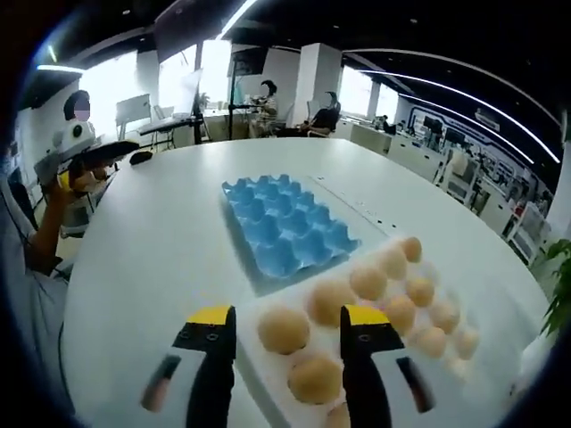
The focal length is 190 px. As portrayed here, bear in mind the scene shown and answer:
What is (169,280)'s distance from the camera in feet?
0.636

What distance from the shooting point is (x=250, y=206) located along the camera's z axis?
284mm

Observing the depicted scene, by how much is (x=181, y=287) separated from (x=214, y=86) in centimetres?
443.4

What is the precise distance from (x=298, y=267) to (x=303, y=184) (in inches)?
10.95

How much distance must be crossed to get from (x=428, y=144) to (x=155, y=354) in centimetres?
625.0

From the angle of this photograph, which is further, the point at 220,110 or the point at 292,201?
the point at 220,110

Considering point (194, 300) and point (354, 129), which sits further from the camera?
point (354, 129)

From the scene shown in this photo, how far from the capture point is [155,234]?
0.823 feet

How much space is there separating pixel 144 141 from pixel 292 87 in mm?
3844

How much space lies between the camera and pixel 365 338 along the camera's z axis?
69 millimetres

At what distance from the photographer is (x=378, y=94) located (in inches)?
184.57

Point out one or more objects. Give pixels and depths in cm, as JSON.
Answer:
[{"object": "white tray", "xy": [268, 374], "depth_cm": 10.7}, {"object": "white table", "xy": [134, 259], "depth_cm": 20.5}, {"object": "blue egg tray", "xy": [288, 230], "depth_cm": 24.3}, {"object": "eggs", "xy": [284, 328], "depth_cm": 13.4}]

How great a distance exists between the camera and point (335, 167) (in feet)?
1.899

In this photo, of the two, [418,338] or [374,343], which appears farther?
[418,338]

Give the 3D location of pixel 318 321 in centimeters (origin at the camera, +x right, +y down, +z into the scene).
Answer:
(2.7, 8.7, 14.6)

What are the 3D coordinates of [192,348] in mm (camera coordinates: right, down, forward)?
(-42, 56, 61)

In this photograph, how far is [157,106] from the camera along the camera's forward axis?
7.577ft

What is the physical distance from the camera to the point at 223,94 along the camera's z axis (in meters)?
3.273
